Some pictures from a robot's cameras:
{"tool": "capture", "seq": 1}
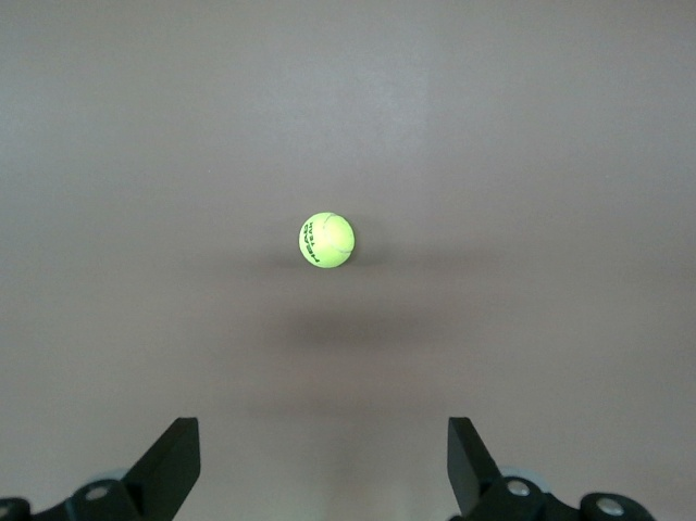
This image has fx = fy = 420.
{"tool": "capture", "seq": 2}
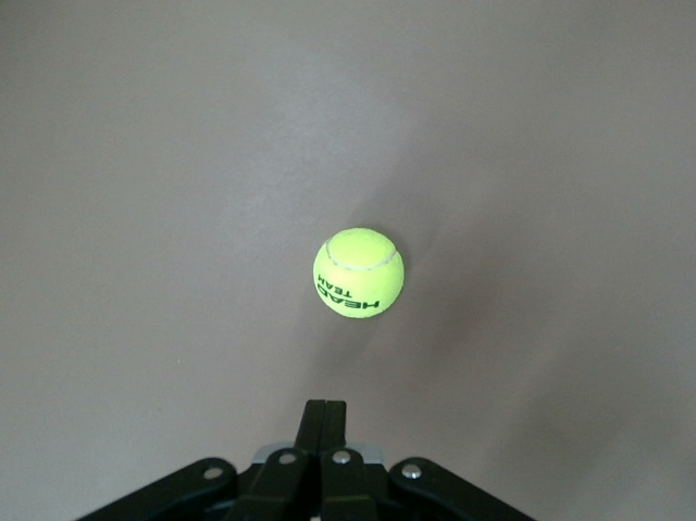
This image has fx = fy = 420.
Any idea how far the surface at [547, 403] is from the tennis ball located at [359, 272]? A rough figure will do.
About 0.21 m.
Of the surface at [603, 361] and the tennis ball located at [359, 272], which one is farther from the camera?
The surface at [603, 361].
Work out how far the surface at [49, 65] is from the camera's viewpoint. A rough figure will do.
About 0.33 m.
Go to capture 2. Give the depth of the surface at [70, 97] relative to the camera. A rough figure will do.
About 0.33 m.
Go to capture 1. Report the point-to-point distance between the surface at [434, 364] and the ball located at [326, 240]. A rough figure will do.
About 0.23 m.
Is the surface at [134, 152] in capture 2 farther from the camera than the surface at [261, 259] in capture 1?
No.
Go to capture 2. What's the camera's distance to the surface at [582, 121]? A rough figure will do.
About 0.33 m.
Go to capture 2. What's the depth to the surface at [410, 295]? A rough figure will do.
About 0.35 m.
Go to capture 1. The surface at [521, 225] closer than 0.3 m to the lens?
No.
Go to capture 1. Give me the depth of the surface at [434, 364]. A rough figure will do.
About 0.57 m.
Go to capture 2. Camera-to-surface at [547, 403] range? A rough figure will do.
About 0.35 m.
